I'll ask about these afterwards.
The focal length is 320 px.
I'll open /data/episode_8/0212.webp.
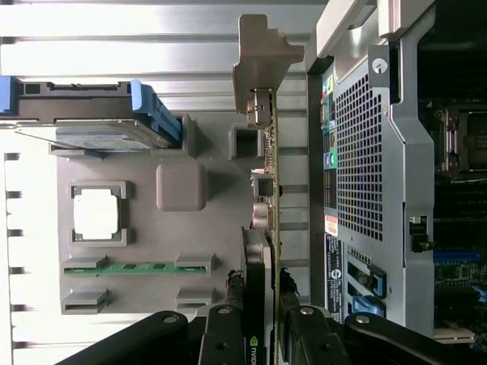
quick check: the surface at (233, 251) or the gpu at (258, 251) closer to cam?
The gpu at (258, 251).
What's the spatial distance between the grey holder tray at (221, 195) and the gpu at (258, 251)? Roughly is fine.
19 cm.
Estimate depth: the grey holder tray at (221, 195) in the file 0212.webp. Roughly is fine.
33 cm.
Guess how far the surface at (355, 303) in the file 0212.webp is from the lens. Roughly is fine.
22 cm.
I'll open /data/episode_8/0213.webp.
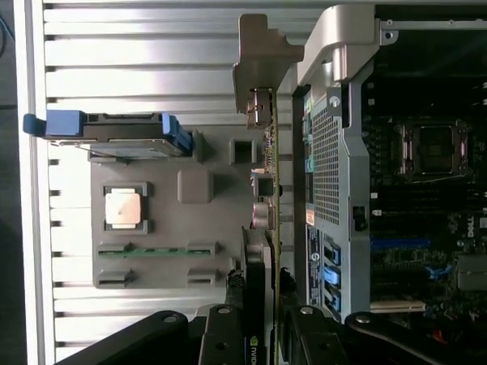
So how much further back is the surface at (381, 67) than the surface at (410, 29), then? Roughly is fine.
11 cm.
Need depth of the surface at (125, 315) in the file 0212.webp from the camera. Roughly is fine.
33 cm.
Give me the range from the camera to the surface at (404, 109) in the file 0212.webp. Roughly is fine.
19 cm.
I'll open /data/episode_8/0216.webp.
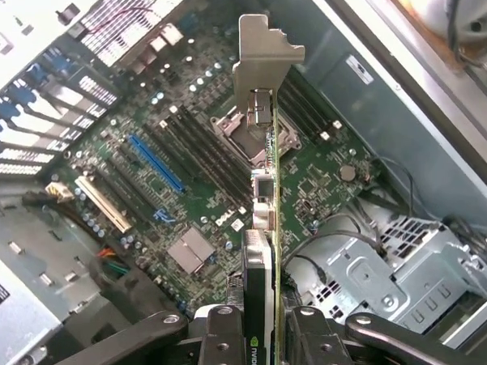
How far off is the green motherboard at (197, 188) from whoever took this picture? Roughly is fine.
40 cm.
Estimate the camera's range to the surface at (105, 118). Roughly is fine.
40 cm.
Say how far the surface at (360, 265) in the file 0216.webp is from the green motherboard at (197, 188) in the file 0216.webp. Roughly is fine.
21 cm.
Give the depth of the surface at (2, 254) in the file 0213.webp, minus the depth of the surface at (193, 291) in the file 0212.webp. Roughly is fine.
110 cm.
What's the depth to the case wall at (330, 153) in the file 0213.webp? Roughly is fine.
30 cm.
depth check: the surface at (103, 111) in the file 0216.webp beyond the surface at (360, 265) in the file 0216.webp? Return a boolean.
True
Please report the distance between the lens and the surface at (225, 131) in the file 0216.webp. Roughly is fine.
39 cm.
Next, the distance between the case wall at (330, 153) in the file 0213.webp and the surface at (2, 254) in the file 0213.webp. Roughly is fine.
166 cm.
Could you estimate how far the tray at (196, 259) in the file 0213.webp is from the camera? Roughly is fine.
41 cm.
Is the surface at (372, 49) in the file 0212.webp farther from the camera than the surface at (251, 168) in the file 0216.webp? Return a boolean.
False
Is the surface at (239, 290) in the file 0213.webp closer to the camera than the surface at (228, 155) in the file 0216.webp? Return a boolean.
True
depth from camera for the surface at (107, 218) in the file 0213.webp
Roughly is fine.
39 cm.
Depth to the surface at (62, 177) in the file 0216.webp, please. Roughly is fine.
40 cm.
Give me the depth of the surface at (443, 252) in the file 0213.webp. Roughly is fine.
40 cm.
